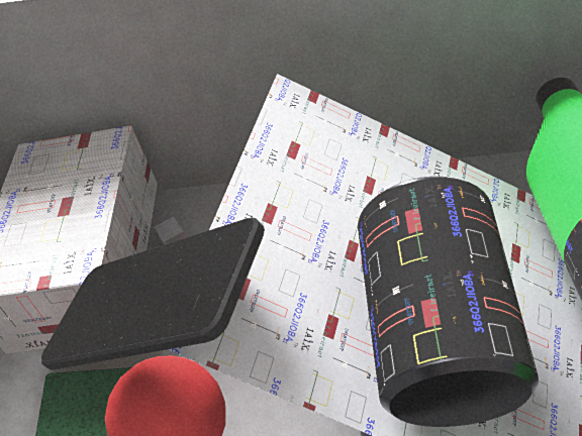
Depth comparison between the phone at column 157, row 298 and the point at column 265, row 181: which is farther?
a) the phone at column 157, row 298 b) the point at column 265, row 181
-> b
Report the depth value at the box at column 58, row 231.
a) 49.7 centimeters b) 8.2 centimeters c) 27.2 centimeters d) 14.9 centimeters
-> a
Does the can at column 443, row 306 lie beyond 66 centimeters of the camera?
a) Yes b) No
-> b
